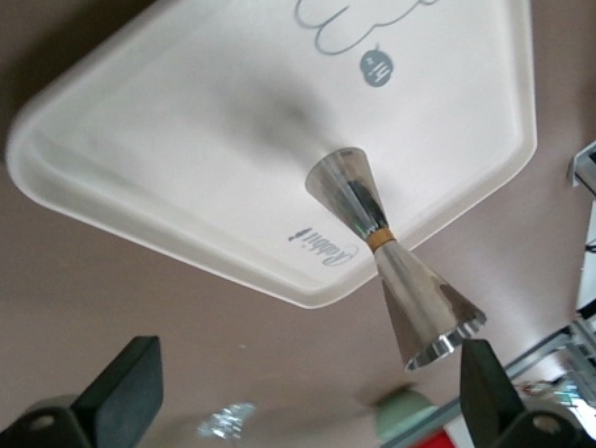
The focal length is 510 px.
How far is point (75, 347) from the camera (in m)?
0.31
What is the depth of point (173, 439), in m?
0.55
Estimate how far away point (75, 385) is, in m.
0.35
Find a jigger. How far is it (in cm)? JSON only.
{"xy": [433, 318], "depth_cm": 23.1}
